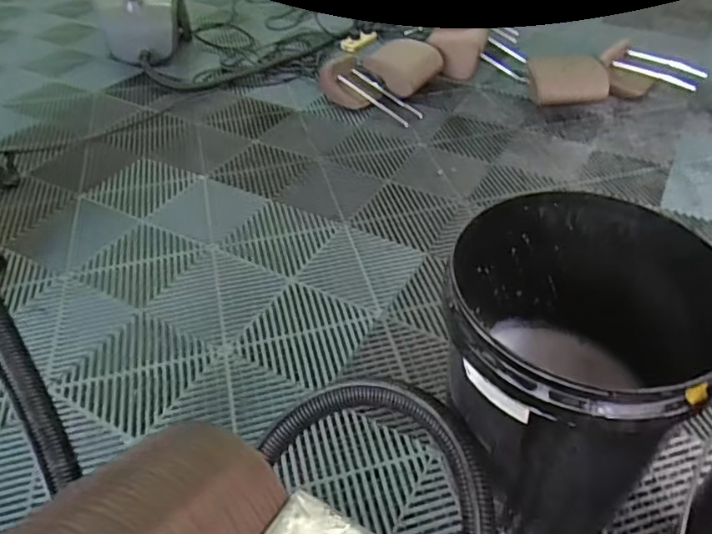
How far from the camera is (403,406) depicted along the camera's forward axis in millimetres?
701

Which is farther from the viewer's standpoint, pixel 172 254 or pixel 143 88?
pixel 143 88

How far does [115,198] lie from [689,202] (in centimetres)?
131.3

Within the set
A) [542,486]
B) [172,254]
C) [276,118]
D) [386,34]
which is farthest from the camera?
[386,34]

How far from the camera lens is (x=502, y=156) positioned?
4.664 feet

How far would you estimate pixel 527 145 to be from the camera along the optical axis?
1449mm

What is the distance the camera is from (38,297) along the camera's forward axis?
110.7 centimetres

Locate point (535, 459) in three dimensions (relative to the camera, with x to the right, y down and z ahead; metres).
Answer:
(0.191, 0.205, 0.597)

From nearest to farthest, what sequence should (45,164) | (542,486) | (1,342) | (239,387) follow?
(542,486)
(1,342)
(239,387)
(45,164)

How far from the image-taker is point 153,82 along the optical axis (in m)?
1.76

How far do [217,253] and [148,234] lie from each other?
17.6cm

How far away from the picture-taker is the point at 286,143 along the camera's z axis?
1.48 metres

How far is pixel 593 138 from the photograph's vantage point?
1453 mm

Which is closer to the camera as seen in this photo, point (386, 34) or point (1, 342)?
point (1, 342)

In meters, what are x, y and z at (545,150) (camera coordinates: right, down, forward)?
(0.483, -0.297, 1.424)

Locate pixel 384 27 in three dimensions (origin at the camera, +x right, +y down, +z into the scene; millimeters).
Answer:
(103, -859, 2040)

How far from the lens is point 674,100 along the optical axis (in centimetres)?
158.2

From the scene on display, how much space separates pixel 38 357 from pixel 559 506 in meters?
0.85

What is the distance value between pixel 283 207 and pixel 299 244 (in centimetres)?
13.6

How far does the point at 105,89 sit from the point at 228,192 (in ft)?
2.33

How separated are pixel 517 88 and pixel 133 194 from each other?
1113mm

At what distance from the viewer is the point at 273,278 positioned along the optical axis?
3.666 feet

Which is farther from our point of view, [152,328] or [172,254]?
[172,254]
